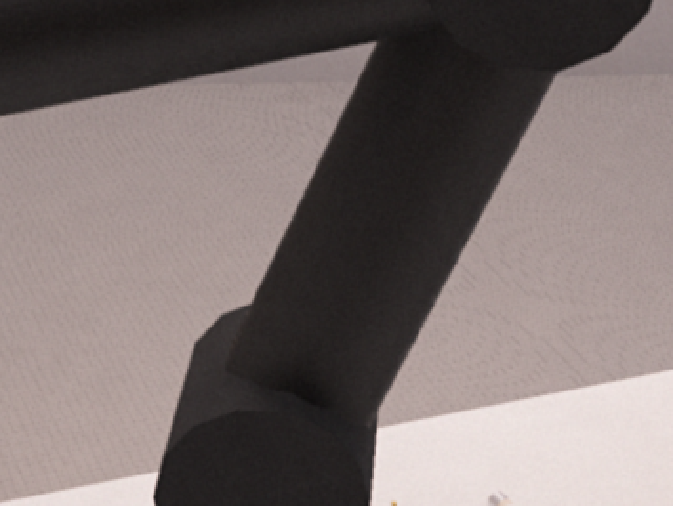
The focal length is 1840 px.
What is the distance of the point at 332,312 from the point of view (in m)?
0.875

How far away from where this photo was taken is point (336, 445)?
0.886 m

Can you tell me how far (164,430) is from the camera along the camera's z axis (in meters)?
2.879

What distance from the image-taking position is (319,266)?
87.2 cm

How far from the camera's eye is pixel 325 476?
0.894m

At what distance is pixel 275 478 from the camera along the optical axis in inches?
35.27
